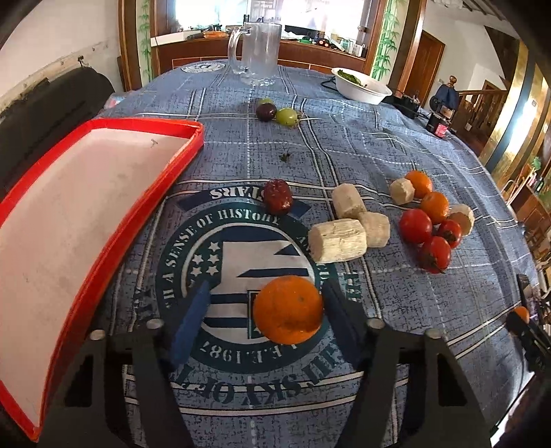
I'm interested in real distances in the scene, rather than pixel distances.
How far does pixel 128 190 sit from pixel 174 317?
13.4cm

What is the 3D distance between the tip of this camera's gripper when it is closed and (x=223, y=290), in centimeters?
2.6

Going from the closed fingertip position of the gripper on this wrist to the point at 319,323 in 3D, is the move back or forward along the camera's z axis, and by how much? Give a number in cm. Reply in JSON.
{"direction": "back", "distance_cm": 3.3}

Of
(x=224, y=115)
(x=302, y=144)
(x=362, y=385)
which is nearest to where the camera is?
(x=362, y=385)

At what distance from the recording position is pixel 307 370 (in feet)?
0.321

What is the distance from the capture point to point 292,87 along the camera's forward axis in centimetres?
39.4

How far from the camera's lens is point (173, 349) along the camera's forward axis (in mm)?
63

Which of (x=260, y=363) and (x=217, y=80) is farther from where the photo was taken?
(x=217, y=80)

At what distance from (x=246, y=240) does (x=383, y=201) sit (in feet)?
0.475

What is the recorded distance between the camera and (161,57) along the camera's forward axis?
849 millimetres

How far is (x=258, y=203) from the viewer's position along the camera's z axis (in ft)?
0.548

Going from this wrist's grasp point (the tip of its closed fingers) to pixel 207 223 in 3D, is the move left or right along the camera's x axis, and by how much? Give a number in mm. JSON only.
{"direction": "left", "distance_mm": 41}

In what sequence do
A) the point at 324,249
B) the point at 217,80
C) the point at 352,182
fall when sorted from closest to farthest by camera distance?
the point at 324,249 → the point at 352,182 → the point at 217,80

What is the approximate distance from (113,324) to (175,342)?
0.071 meters

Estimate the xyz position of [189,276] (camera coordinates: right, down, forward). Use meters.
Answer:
(-0.047, 0.032, 0.125)

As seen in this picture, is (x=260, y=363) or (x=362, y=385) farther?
(x=260, y=363)

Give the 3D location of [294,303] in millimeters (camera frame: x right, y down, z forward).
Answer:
(14, 37, 96)

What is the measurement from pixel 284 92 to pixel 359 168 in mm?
261

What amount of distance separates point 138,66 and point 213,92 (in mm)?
1400

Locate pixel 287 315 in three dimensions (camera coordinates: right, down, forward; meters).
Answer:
(0.011, 0.042, 0.093)

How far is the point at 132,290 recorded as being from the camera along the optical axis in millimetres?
113

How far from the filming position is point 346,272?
140 mm

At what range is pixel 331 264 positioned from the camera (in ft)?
0.467

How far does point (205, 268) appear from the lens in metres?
0.130

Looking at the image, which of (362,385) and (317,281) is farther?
(317,281)

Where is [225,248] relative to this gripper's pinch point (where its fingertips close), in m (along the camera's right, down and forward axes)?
(-0.026, -0.019, 0.010)

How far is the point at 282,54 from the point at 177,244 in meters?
1.143
